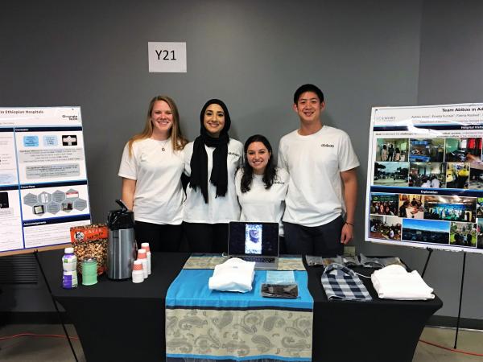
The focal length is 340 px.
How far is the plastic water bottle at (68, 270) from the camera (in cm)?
156.1
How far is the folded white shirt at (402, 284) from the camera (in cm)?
150.4
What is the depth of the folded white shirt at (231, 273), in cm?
152.4
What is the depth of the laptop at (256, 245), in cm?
191.2
